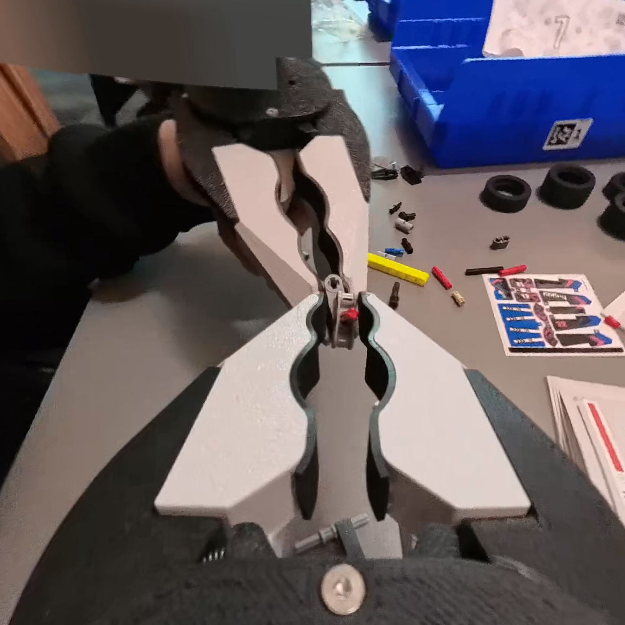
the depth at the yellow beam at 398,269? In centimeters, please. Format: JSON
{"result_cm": 29.5}
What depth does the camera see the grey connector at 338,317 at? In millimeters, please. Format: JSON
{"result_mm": 147}
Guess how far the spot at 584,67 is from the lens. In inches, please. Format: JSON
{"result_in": 12.5}
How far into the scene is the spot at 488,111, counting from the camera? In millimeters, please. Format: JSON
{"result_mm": 345}
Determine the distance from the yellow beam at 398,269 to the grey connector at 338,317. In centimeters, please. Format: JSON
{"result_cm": 16.4}
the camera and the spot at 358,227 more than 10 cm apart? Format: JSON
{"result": true}
